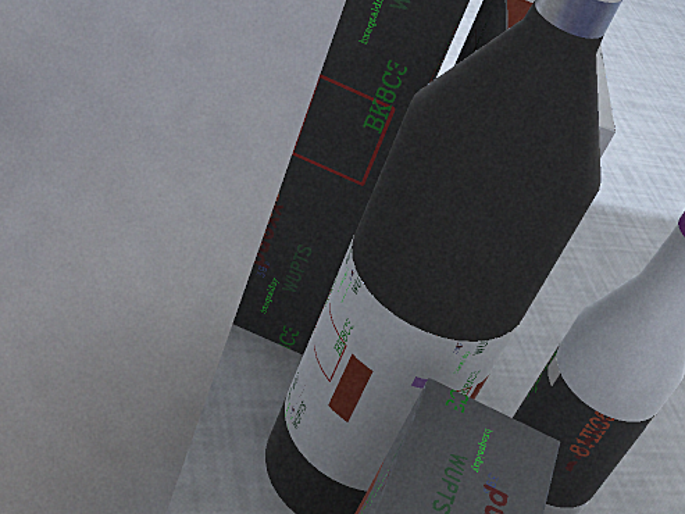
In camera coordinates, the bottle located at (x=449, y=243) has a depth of 42.7 centimetres.
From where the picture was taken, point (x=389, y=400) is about 48.7 centimetres away.
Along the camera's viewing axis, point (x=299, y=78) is 33.9 centimetres out.
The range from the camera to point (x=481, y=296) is 44.2 centimetres.
